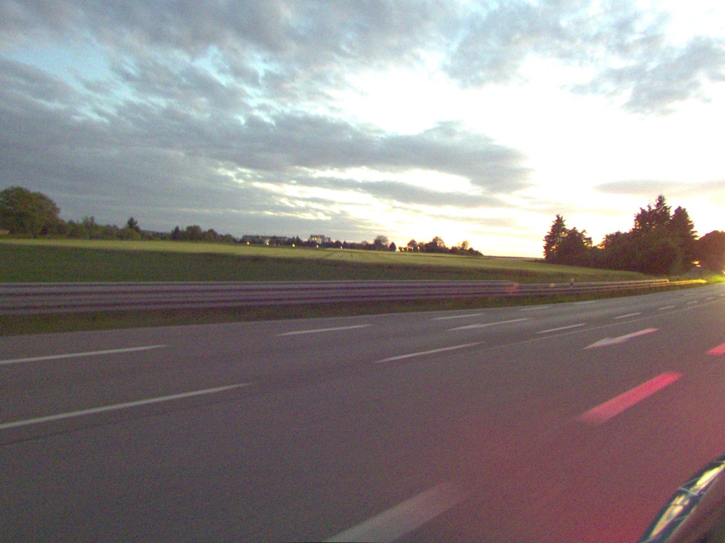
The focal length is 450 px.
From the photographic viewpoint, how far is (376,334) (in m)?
10.7

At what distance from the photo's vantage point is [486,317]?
15268 mm

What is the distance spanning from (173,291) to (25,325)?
3.67m

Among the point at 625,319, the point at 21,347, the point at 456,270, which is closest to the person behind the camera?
the point at 21,347

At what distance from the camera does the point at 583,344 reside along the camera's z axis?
9681 mm

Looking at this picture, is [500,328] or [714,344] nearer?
[714,344]

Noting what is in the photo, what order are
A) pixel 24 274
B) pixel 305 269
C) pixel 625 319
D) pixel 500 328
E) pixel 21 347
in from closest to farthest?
pixel 21 347, pixel 500 328, pixel 625 319, pixel 24 274, pixel 305 269

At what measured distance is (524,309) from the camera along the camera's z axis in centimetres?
1863

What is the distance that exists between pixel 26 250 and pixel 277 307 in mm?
37462

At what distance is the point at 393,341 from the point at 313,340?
5.65 ft

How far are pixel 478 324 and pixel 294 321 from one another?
5.34 metres

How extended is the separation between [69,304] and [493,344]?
10418 mm

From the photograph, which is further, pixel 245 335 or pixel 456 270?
pixel 456 270

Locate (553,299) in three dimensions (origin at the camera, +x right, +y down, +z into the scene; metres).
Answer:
(9.96, 1.41, 24.41)

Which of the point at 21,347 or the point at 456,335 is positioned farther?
the point at 456,335

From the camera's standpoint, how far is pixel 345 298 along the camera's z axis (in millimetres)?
16440

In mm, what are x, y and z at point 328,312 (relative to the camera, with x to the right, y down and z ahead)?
(-1290, 1485, 16904)

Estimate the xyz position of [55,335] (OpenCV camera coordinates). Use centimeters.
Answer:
(-711, 144, 997)

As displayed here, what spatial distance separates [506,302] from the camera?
73.5 ft

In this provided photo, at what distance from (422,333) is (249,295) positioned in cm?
600

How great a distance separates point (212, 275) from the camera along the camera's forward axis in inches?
974

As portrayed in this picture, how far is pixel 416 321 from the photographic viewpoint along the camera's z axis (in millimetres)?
13712

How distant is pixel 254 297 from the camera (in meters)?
14.3
